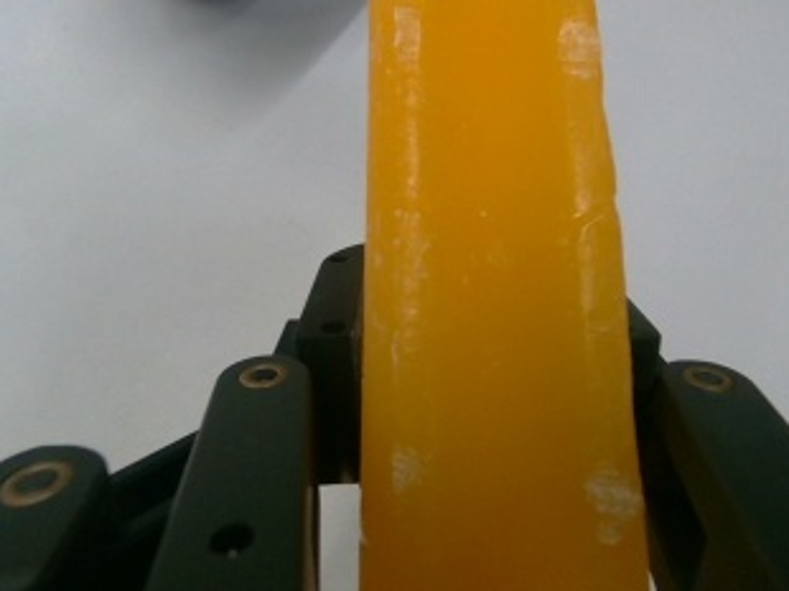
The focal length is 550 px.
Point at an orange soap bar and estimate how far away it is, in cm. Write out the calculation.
Pixel: (502, 490)
Endpoints: (365, 305), (624, 305)
Size in pixels = 624 - 365 = 259 px
Real size: about 3.5 cm
Depth = focal length * real size / size in pixels = 550 * 3.5 / 259 = 7.4 cm
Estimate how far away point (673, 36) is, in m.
0.22
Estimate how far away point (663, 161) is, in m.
0.20
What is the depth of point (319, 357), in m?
0.08
